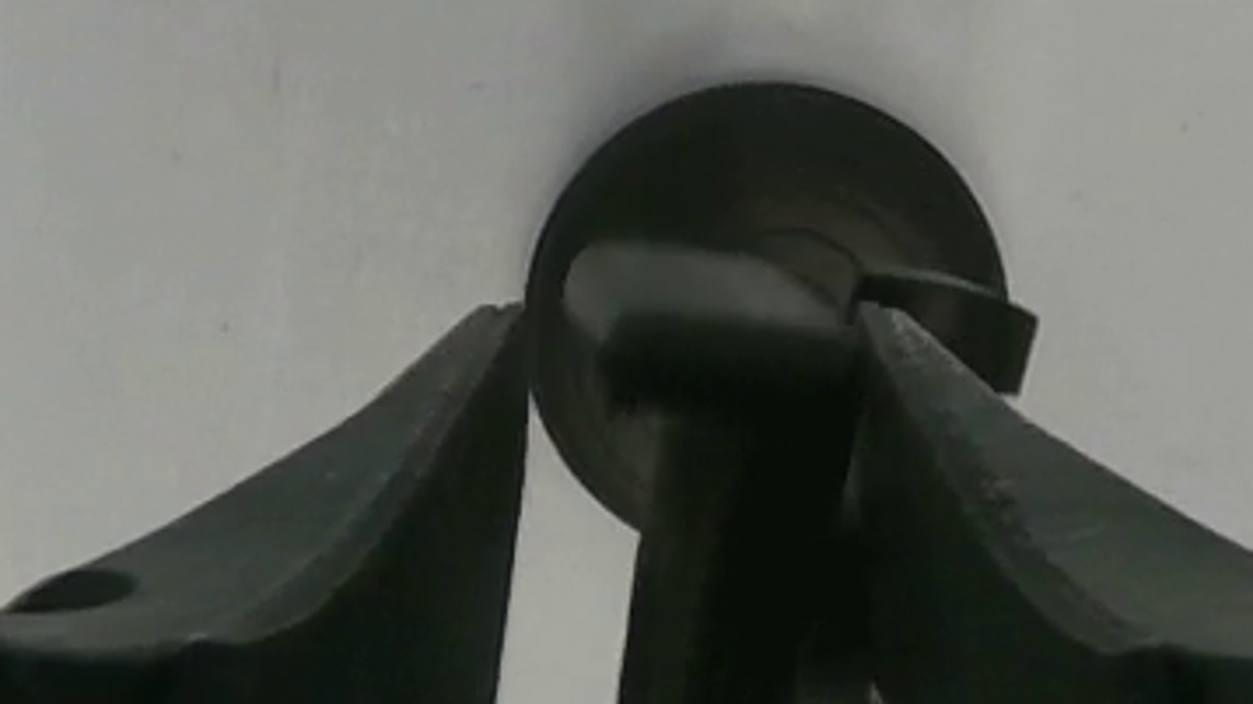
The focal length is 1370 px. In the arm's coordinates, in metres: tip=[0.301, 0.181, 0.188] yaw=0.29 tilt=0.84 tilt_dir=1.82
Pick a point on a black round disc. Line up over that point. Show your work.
Black round disc: at (796, 173)
Going straight down, the gripper lands at: (687, 336)
Error right in the image ≈ 0.029 m
Error up in the image ≈ 0.011 m
Image right, in the arm's axes = (cos(yaw), sin(yaw)) = (cos(0.29), sin(0.29)) = (0.958, 0.286)
Image up, in the arm's axes = (-sin(yaw), cos(yaw)) = (-0.286, 0.958)
Move = error right × image right + error up × image up = 0.029 × (0.958, 0.286) + 0.011 × (-0.286, 0.958) = (0.025, 0.019) m
Target = tip + move = (0.301, 0.181) + (0.025, 0.019) = (0.326, 0.200) m
Distance to move = √(0.025² + 0.019²) = 0.031 m
Lined up before moving (within 0.02 m)? 0.031 ≥ 0.02, so no
